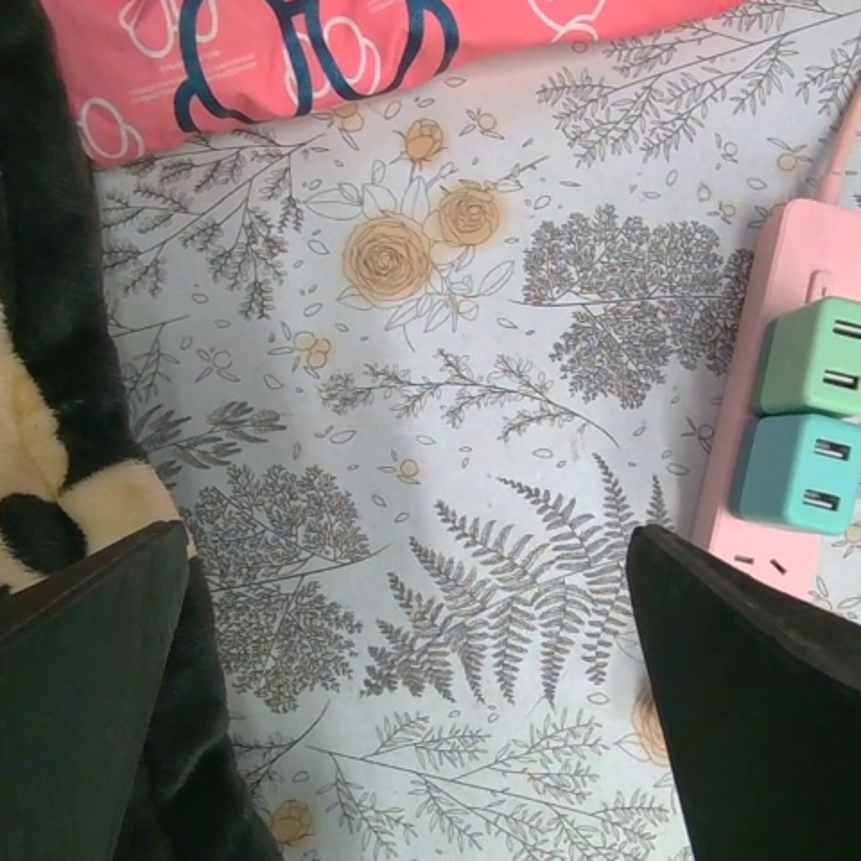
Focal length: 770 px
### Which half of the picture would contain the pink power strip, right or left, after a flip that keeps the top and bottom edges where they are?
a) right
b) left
b) left

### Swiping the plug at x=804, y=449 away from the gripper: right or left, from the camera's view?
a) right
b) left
a) right

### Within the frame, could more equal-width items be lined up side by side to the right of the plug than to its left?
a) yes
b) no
b) no

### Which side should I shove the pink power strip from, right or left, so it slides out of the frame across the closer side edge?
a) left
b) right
a) left

